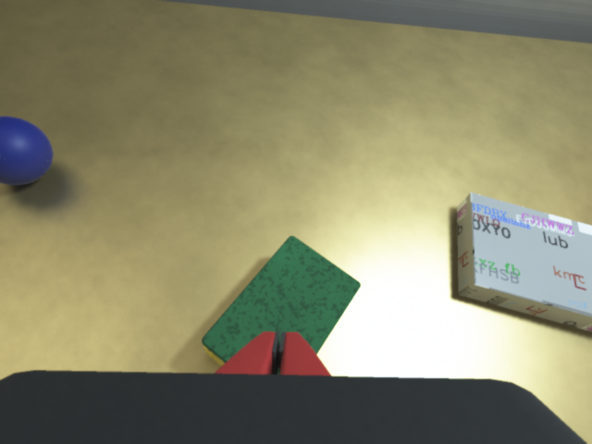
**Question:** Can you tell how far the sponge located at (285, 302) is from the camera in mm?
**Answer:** 258

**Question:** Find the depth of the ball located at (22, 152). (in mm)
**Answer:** 282

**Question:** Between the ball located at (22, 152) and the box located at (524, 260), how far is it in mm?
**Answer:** 433

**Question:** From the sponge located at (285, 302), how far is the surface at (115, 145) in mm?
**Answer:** 238

